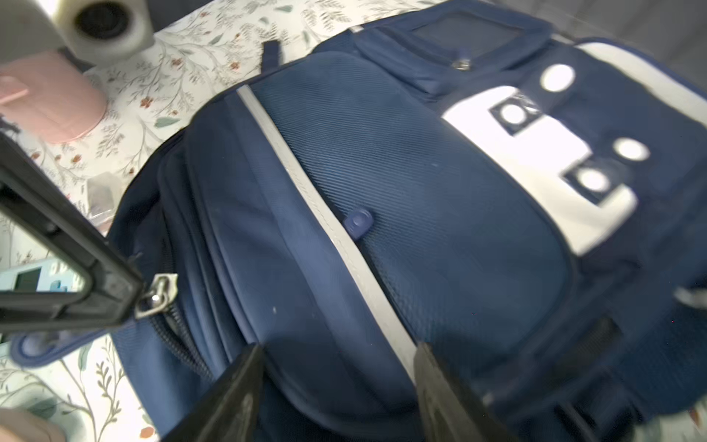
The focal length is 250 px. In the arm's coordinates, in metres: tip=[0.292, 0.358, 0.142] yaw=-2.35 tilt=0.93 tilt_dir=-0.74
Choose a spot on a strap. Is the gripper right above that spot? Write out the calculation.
Strap: at (386, 318)
Where the gripper would land: (340, 355)
Gap right in the picture ≈ 0.021 m
Gap up in the picture ≈ 0.014 m
Picture right, in the arm's axes = (cos(yaw), sin(yaw)) = (cos(-2.35), sin(-2.35)) = (-0.703, -0.711)
Picture up, in the arm's axes = (-sin(yaw), cos(yaw)) = (0.711, -0.703)
Move = gap right × picture right + gap up × picture up = 0.021 × (-0.703, -0.711) + 0.014 × (0.711, -0.703) = (-0.005, -0.025) m
Target = tip + move = (0.292, 0.358) + (-0.005, -0.025) = (0.287, 0.333) m
Distance to move = √((-0.005)² + (-0.025)²) = 0.025 m
Lined up (within 0.02 m)? 0.025 ≥ 0.02, so no
